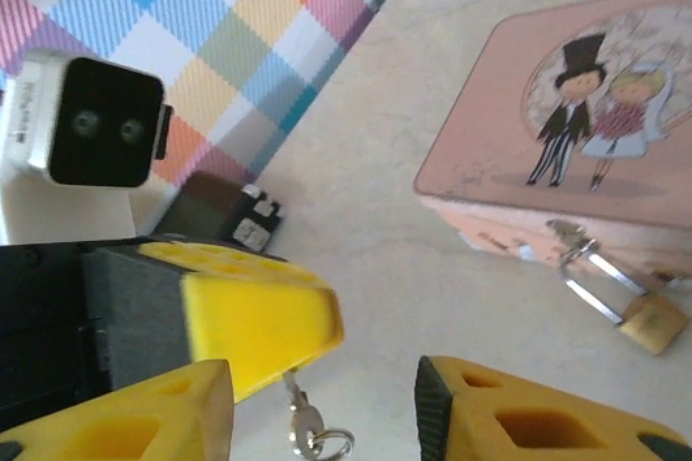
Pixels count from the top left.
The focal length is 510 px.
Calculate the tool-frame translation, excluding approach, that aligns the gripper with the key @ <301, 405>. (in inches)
left: 0.2 inches, down: 1.7 inches
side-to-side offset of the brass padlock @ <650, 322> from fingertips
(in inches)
right: 7.4 inches
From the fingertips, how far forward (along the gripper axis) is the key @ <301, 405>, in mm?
33 millimetres
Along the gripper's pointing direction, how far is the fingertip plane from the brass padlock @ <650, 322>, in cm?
16.0 centimetres
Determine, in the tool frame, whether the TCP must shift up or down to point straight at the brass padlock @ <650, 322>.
down
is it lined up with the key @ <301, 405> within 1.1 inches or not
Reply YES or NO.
NO
